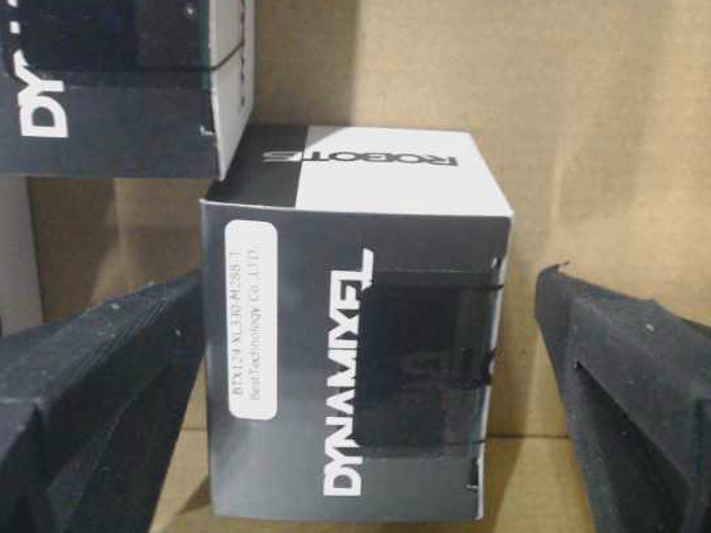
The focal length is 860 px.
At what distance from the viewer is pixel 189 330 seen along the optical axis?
5.52 inches

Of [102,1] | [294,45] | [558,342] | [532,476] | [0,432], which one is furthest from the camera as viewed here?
[532,476]

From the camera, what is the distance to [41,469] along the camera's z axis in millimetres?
89

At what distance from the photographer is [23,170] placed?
0.12 m

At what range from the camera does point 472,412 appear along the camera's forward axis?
0.14m

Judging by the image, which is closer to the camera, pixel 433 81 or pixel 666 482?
pixel 666 482

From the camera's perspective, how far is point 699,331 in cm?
11.4

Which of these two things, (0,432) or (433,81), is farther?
(433,81)

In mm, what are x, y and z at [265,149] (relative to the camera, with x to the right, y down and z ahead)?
(-17, -22, 159)

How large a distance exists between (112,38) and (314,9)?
0.201ft

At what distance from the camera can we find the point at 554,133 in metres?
0.18

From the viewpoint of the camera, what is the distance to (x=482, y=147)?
18.1 cm

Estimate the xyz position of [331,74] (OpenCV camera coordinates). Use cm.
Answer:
(-0.5, -3.9, 17.5)

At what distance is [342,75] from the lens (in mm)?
175

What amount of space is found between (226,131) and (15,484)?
0.07m

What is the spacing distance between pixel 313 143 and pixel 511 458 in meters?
0.09

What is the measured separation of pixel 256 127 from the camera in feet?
0.57

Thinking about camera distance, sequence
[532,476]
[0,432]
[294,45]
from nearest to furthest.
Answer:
[0,432] → [294,45] → [532,476]

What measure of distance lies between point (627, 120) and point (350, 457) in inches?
3.59

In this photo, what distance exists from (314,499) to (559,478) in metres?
0.08

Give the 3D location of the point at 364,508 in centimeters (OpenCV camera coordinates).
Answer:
(0.2, 4.3, 15.1)

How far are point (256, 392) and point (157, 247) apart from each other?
0.06m

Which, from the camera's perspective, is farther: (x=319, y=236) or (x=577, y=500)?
(x=577, y=500)
